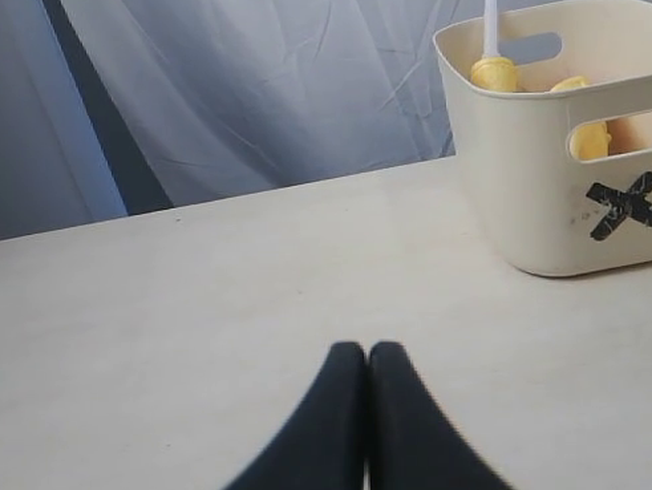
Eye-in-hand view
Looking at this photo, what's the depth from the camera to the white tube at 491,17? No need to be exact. The camera is 590 mm from the white tube at 491,17.
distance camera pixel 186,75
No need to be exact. Approximately 875 mm.
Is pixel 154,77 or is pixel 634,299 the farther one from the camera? That would be pixel 154,77.
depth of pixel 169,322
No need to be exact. 533 mm.
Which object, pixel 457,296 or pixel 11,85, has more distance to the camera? Pixel 11,85 is more distant.
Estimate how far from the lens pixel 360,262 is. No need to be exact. Depth: 549 mm.
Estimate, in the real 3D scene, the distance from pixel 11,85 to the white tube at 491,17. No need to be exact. I'd say 769 mm.
